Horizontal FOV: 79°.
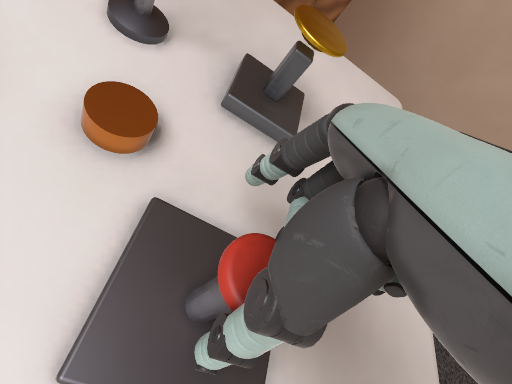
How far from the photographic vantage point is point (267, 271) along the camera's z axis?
0.103 meters

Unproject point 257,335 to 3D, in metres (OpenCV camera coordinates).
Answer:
(0.001, 0.047, 0.103)

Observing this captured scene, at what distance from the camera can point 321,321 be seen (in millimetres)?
89

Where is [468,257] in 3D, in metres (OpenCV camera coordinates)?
(0.034, 0.011, 0.051)

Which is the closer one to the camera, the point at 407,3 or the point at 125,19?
the point at 125,19

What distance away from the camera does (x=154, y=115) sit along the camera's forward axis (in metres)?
0.227

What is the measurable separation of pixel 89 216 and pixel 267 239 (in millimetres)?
117

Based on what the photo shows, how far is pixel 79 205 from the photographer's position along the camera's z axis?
191 mm

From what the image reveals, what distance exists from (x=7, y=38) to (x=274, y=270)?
25.3 centimetres

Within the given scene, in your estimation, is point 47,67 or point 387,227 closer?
point 387,227

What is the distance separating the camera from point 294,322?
0.091 m

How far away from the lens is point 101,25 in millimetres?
267

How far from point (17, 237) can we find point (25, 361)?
2.44 inches

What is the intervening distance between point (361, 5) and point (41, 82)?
1.027 metres

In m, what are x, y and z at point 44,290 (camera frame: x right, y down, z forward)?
(-0.110, 0.051, 0.163)

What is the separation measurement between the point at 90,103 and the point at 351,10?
1.025 metres

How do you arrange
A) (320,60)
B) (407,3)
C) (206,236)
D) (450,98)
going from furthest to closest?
(450,98) → (407,3) → (320,60) → (206,236)

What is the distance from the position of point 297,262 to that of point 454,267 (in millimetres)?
39

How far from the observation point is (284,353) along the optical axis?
0.711 feet

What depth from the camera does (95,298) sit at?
17.3cm

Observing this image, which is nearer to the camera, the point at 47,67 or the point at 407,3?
the point at 47,67

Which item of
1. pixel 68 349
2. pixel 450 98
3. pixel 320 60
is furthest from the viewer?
pixel 450 98

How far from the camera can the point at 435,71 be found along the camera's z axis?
3.535 feet
